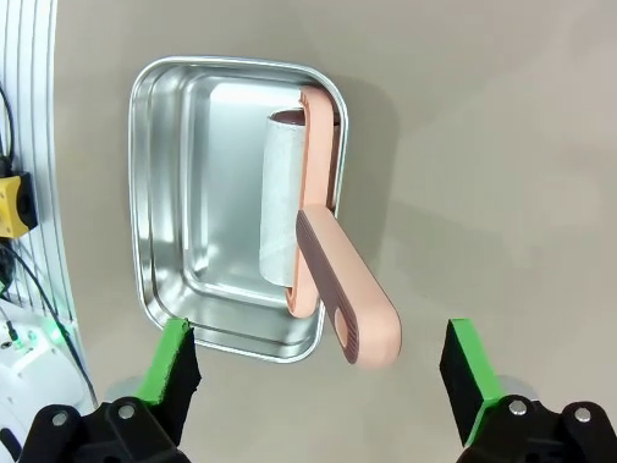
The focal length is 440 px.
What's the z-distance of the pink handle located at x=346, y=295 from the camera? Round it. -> 0.15 meters
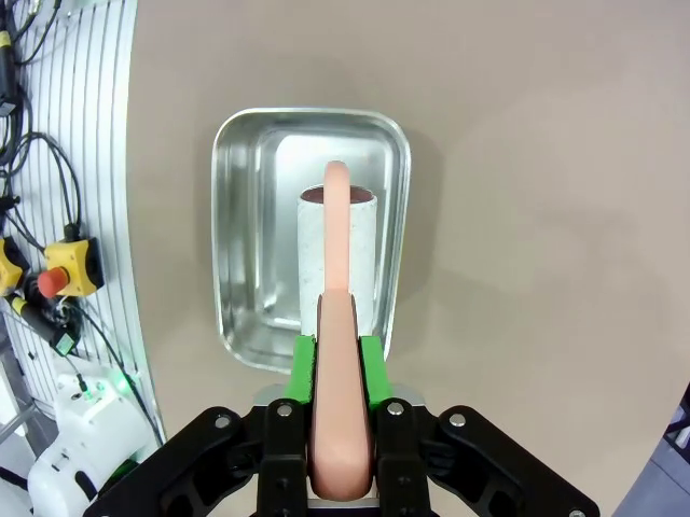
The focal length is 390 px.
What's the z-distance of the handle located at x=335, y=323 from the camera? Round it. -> 0.14 meters
